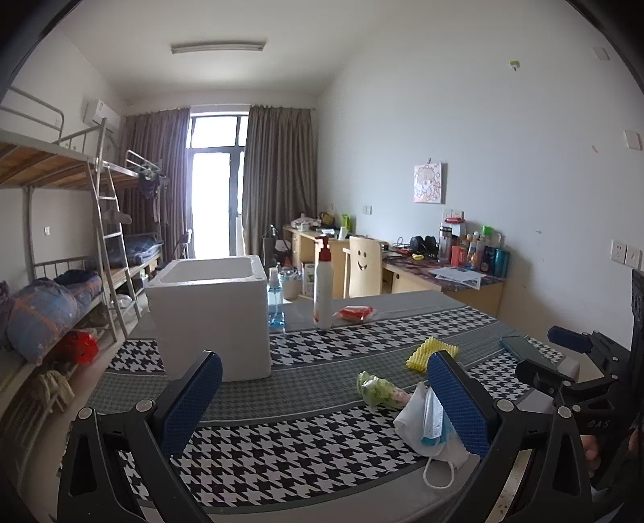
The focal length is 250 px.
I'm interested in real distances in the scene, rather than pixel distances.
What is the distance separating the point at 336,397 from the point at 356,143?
282.8 centimetres

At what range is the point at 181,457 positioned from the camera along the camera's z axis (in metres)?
0.190

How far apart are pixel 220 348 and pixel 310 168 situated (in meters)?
3.926

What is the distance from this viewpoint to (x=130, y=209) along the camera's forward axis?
2858 mm

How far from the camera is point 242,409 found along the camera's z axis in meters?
0.287

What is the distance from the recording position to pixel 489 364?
37.9 cm

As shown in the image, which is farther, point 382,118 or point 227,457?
point 382,118

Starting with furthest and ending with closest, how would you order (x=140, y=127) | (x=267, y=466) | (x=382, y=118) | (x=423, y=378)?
(x=140, y=127), (x=382, y=118), (x=423, y=378), (x=267, y=466)

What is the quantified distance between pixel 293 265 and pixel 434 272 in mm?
2324

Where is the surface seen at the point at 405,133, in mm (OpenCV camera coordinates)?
(684, -1221, 1727)

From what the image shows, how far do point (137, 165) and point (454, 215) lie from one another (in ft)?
10.171

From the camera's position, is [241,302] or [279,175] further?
[279,175]

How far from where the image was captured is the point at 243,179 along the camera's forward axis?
3458 millimetres

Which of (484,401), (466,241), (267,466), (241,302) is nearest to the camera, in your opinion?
(484,401)

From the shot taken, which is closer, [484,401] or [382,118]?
[484,401]

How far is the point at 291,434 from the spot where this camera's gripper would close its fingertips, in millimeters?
197

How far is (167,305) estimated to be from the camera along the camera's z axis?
277 mm

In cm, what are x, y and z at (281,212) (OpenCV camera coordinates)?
(-67.4, -107.3, 377.8)

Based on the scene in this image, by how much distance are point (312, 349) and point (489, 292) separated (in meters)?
1.047

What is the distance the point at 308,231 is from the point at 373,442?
272.2 cm

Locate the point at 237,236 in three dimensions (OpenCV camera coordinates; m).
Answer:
(-1.385, -0.698, 3.781)

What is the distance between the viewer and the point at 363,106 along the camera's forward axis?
226.9 cm

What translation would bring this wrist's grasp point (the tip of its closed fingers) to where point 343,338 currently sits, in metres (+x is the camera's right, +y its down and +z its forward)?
(0.039, 0.084, 0.364)

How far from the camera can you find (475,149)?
3.782ft

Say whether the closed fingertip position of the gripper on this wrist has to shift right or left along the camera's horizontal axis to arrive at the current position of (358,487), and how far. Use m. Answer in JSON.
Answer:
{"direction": "right", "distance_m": 0.034}

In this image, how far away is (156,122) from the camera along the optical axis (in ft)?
8.621

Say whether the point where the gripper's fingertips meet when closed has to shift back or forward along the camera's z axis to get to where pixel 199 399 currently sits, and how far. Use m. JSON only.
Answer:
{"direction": "back", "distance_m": 0.050}
